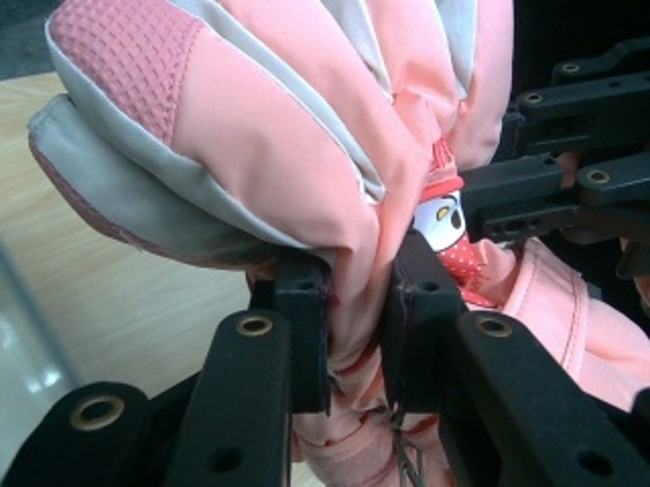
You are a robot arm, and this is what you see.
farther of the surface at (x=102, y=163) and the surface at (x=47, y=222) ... the surface at (x=47, y=222)
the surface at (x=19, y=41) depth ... 1194 mm
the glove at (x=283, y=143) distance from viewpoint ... 76 mm
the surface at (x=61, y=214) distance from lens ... 333 mm
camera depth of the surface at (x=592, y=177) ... 114 mm
